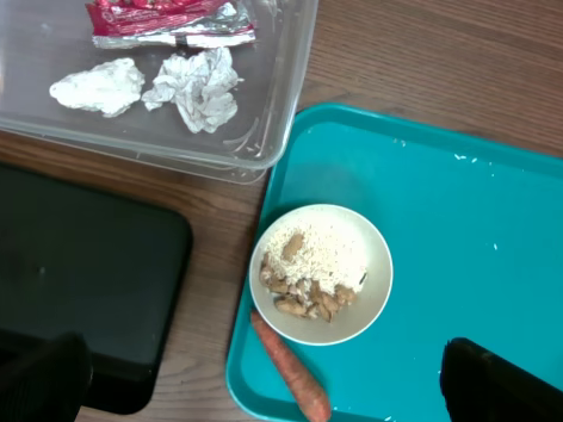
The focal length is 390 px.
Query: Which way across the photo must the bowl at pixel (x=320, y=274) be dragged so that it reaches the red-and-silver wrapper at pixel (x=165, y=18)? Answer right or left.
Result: left
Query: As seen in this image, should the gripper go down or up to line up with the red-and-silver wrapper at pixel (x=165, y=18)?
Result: up
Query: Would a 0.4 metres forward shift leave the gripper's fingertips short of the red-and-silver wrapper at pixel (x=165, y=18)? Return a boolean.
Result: false
